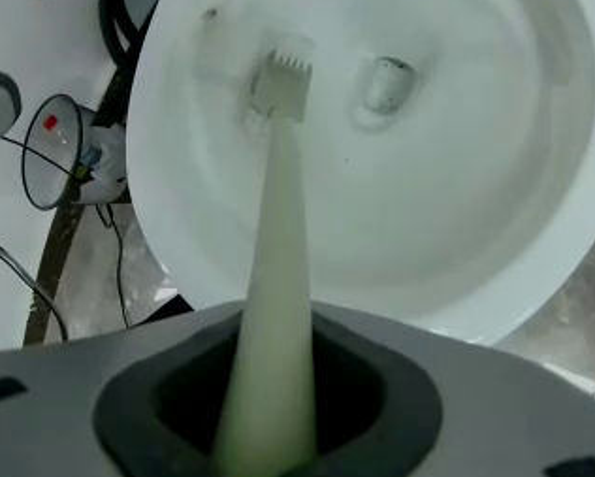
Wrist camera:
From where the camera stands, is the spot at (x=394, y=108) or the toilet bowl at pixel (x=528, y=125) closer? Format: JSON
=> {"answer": "toilet bowl at pixel (x=528, y=125)"}
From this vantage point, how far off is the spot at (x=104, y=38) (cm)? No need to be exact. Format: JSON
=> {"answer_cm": 46}
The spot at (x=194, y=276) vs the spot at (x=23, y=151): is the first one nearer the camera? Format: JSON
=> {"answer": true}
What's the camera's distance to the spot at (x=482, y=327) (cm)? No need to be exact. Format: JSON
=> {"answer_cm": 15}
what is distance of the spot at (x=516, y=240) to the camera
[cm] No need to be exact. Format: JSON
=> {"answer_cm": 16}
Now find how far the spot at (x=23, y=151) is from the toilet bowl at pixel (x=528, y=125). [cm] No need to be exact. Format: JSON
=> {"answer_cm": 86}
